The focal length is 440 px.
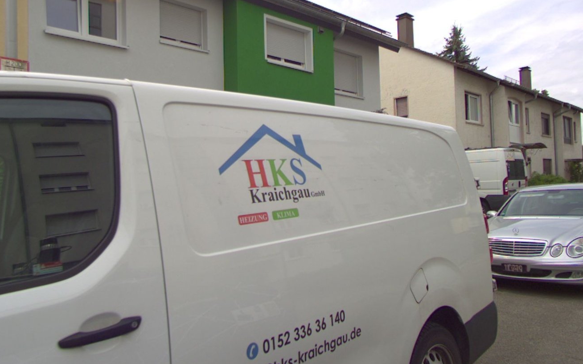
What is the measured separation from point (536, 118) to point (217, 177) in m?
29.4

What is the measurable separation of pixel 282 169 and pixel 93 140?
725 millimetres

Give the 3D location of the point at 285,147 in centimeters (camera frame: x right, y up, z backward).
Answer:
(-3, 13, -171)

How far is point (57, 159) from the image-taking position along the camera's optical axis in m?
1.23

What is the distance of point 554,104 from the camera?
3009 cm

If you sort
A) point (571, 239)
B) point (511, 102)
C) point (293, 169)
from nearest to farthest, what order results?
point (293, 169)
point (571, 239)
point (511, 102)

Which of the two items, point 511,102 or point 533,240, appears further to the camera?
point 511,102

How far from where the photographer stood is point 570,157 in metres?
30.4

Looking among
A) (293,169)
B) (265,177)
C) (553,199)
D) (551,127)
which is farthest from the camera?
(551,127)

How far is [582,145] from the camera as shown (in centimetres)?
3446

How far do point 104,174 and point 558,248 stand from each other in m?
6.44

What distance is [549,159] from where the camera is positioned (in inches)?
1155

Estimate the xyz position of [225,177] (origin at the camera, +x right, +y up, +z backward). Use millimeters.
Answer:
(-300, 20, -1948)

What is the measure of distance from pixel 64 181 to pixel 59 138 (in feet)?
0.83

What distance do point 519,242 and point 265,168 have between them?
5733mm

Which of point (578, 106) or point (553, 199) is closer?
point (553, 199)

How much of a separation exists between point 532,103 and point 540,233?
23780 mm

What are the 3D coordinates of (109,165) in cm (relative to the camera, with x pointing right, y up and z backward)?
(-59, 5, -137)

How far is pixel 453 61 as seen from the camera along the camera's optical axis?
20.3 metres

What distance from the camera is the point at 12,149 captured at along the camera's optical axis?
113cm

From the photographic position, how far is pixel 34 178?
1.17 metres

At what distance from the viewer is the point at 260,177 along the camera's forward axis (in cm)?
205
